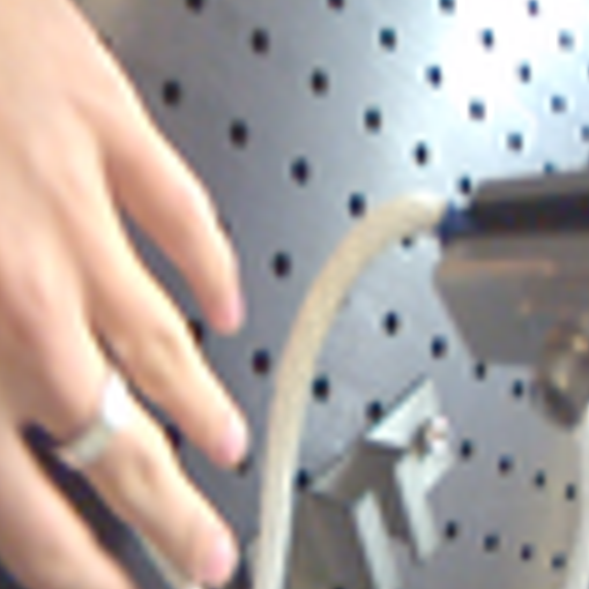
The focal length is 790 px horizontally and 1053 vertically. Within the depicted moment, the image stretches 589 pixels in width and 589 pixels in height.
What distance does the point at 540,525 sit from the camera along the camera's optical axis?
0.331m

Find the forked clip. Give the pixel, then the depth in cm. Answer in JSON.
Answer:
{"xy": [398, 495], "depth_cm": 25.0}

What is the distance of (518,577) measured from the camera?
0.323 meters

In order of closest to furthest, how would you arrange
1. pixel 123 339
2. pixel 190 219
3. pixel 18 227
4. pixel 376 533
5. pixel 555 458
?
pixel 18 227 < pixel 123 339 < pixel 190 219 < pixel 376 533 < pixel 555 458

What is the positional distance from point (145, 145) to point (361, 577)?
129 mm

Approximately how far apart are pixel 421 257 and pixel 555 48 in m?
0.112

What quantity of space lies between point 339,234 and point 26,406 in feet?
0.455

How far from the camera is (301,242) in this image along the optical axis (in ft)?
0.851

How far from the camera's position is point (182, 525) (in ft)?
0.592

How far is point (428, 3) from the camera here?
0.956ft

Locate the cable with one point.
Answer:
(287, 406)

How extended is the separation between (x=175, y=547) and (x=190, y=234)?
5.8cm

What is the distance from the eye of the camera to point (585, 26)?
35.0 cm

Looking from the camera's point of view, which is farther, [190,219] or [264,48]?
[264,48]

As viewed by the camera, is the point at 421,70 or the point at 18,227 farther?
the point at 421,70

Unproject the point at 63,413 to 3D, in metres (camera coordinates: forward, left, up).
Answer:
(0.155, 0.047, -0.018)

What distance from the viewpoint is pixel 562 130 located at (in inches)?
13.32

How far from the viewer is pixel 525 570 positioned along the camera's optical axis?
12.82 inches

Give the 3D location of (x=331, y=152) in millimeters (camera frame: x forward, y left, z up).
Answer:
(266, -13, 36)
